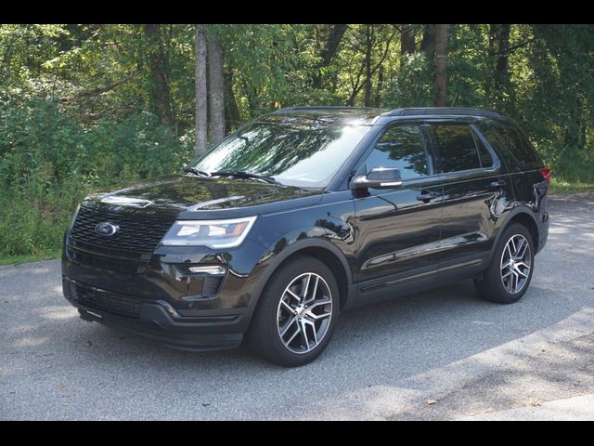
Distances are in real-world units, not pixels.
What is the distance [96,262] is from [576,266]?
20.6 ft

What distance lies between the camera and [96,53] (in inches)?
713

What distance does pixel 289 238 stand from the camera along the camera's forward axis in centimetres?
529

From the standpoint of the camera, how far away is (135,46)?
1658cm

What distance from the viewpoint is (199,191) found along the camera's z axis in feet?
18.6

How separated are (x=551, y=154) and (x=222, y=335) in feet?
58.7

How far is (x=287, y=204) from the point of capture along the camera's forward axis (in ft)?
17.7

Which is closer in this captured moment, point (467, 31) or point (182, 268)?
point (182, 268)

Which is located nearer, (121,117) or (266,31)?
(266,31)

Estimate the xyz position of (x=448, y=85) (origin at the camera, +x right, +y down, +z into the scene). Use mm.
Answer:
(3985, -3595, 19547)

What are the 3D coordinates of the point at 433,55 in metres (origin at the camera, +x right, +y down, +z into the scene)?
(3.65, -4.46, 19.83)

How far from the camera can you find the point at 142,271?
5.07 m

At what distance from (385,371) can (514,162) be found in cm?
314

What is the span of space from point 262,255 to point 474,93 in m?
16.3

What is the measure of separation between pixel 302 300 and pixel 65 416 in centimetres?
185

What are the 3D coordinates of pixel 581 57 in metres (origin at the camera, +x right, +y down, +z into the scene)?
(7.66, -4.46, 20.05)

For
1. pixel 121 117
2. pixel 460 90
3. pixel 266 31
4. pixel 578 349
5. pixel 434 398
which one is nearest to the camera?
pixel 434 398

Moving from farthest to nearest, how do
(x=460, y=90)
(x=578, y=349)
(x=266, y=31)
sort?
(x=460, y=90)
(x=266, y=31)
(x=578, y=349)

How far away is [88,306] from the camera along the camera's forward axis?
5422 mm

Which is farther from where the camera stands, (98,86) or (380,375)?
(98,86)

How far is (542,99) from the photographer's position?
21031mm

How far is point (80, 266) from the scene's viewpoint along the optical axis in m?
5.48

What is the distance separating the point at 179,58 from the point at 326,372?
13244 millimetres
